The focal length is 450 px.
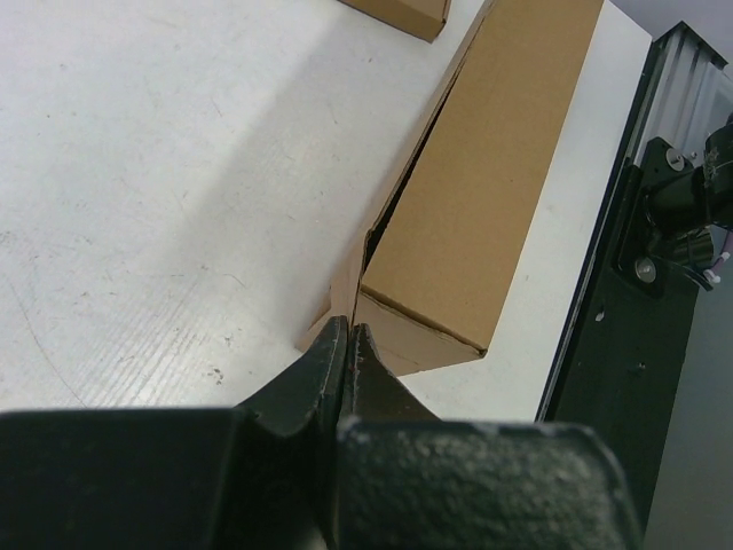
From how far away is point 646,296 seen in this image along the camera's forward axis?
0.487 meters

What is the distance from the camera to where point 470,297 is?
183mm

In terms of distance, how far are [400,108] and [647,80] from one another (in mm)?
373

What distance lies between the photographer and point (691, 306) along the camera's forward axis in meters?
0.507

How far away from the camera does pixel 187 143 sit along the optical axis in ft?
1.164

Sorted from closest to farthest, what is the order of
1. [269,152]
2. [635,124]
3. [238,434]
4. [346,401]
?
1. [238,434]
2. [346,401]
3. [269,152]
4. [635,124]

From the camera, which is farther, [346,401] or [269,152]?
[269,152]

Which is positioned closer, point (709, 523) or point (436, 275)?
point (436, 275)

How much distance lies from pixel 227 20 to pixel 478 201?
1.046 feet

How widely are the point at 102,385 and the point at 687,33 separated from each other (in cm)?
81.8

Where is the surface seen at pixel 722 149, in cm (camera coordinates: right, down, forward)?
(33.6, -12.3, 41.8)

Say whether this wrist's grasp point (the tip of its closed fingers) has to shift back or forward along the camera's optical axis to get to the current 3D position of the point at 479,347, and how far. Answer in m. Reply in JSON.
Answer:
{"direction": "forward", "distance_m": 0.031}

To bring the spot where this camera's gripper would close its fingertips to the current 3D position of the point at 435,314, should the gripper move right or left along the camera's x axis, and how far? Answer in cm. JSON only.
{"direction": "right", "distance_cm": 3.3}

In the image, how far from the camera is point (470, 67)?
22.4 centimetres

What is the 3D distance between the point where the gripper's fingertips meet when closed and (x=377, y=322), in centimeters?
4.2

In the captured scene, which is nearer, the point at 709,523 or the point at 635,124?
the point at 709,523

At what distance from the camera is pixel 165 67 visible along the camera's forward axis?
0.362 meters

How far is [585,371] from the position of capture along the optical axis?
43.9cm

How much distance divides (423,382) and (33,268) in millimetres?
300

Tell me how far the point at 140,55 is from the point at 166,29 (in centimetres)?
3.4

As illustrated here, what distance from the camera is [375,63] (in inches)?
16.99

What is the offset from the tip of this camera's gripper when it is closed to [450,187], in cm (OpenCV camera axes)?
(4.3, -5.8, 4.7)

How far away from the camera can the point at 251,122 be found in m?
0.377

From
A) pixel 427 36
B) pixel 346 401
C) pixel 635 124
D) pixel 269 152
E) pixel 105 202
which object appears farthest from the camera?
pixel 635 124

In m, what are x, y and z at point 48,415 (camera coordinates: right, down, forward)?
(-0.024, 0.010, 0.033)

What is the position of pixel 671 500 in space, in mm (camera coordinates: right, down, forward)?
(308, 220, 446)

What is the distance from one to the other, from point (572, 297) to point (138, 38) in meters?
0.456
